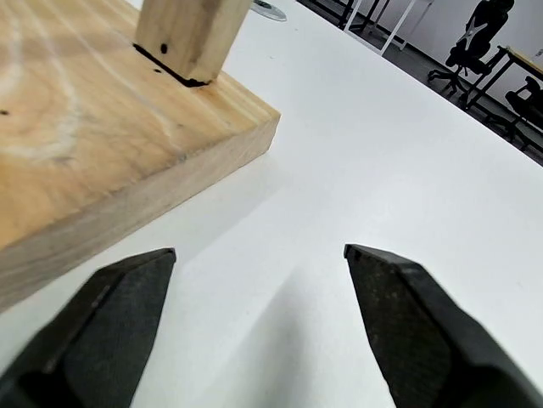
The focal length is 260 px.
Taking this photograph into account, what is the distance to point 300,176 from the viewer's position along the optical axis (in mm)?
175

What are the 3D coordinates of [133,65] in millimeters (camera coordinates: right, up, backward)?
(-76, 87, -144)

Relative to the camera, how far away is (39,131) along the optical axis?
0.09 meters

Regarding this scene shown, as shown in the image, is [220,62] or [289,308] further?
[220,62]

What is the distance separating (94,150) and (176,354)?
8.1cm

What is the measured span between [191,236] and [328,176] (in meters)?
0.11

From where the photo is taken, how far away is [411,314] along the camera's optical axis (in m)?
0.06

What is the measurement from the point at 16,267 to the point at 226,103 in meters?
0.12

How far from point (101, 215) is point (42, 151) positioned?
1.16 inches

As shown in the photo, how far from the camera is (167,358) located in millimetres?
90

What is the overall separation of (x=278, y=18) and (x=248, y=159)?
0.32m

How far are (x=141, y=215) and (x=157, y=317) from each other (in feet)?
0.15

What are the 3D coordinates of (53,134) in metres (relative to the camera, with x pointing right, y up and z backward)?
(-0.080, 0.032, -0.095)

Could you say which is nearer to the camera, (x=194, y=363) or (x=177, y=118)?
(x=194, y=363)

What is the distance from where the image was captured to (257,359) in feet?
0.33

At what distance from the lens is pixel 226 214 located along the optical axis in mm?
135

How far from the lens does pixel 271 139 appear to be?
17.6 cm

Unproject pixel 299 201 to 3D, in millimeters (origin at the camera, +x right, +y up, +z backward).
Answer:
(19, 11, -160)

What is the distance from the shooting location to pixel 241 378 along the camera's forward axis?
0.09 m

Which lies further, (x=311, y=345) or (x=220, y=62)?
(x=220, y=62)

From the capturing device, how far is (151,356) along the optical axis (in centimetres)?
8.9
